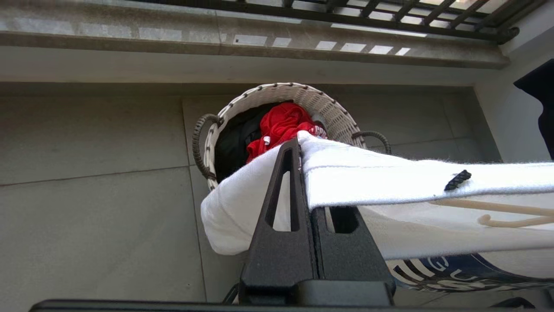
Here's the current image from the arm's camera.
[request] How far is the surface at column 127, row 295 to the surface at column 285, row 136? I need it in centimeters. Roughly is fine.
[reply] About 61 centimeters
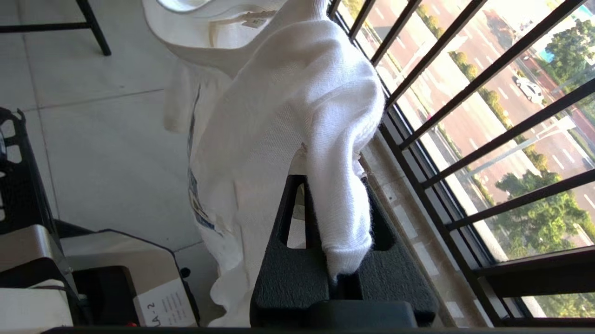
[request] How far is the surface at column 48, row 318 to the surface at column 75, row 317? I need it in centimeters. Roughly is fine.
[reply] About 6 centimeters
